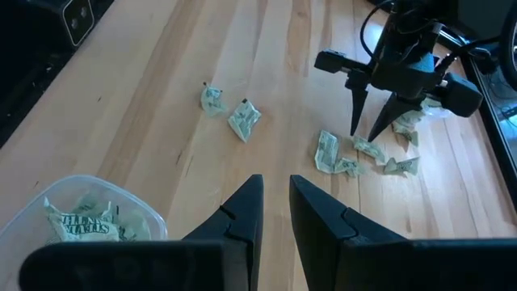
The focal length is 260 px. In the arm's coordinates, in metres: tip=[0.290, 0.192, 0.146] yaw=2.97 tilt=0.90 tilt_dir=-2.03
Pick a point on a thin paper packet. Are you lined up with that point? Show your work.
Thin paper packet: pixel (245, 117)
Where the gripper would land if lowered straight down: (210, 242)
Offset right in the image ≈ 0.030 m
Offset up in the image ≈ 0.142 m
Image right, in the arm's axes = (cos(yaw), sin(yaw)) = (cos(2.97), sin(2.97)) = (-0.985, 0.171)
Image up, in the arm's axes = (-sin(yaw), cos(yaw)) = (-0.171, -0.985)
Move = offset right * image right + offset up * image up = 0.030 * (-0.985, 0.171) + 0.142 * (-0.171, -0.985) = (-0.054, -0.135) m
Target = tip + move = (0.290, 0.192) + (-0.054, -0.135) = (0.236, 0.057) m
Length of the move = sqrt((-0.054)^2 + (-0.135)^2) = 0.145 m
Lined up (within 0.02 m)? 0.145 >= 0.02, so no
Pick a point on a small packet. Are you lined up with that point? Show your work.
Small packet: pixel (368, 148)
Where the gripper would land if lowered straight down: (210, 242)
Offset right in the image ≈ 0.218 m
Offset up in the image ≈ 0.138 m
Image right, in the arm's axes = (cos(yaw), sin(yaw)) = (cos(2.97), sin(2.97)) = (-0.985, 0.171)
Image up, in the arm's axes = (-sin(yaw), cos(yaw)) = (-0.171, -0.985)
Move = offset right * image right + offset up * image up = 0.218 * (-0.985, 0.171) + 0.138 * (-0.171, -0.985) = (-0.238, -0.099) m
Target = tip + move = (0.290, 0.192) + (-0.238, -0.099) = (0.052, 0.093) m
Length of the move = sqrt((-0.238)^2 + (-0.099)^2) = 0.258 m
Lined up (within 0.02 m)? 0.258 >= 0.02, so no
